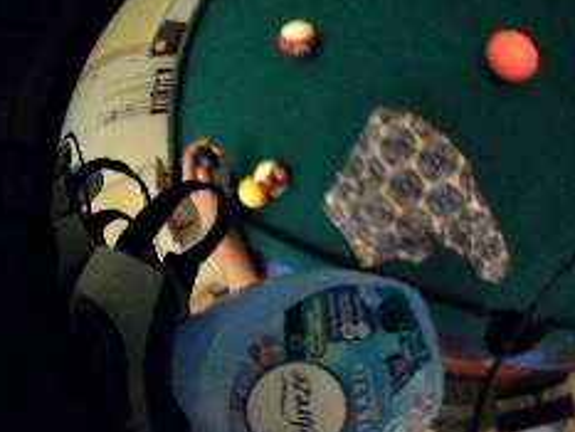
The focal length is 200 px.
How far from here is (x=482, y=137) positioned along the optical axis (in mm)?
132

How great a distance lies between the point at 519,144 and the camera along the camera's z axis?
0.328 feet

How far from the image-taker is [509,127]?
103 millimetres

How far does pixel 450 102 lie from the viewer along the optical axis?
0.477ft
